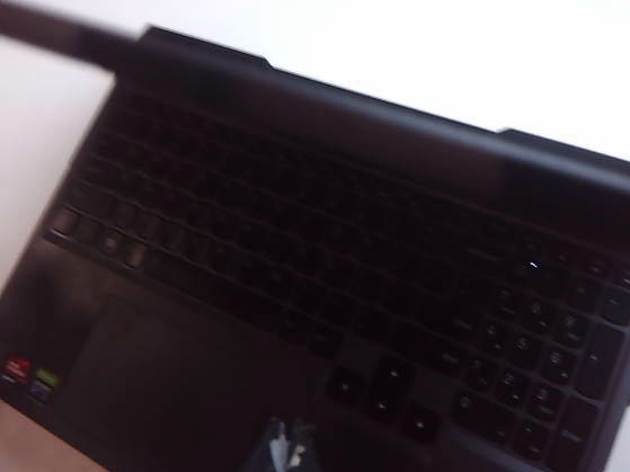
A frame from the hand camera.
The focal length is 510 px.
Question: Note to self: check how much farther the spot at [2, 61] is from the camera than the spot at [475, 215]. Use a full sentence.
Answer: Taking the spot at [475, 215] as the reference, the spot at [2, 61] is farther away by 0.148 metres.

Question: Note to self: check how much farther the spot at [302, 230] is from the camera than the keypad located at [539, 371]. Use a full sentence.
Answer: Taking the keypad located at [539, 371] as the reference, the spot at [302, 230] is farther away by 0.048 metres.

Question: Note to self: check how much farther the spot at [521, 38] is from the camera than the spot at [543, 409]. Use a full sentence.
Answer: Taking the spot at [543, 409] as the reference, the spot at [521, 38] is farther away by 0.065 metres.

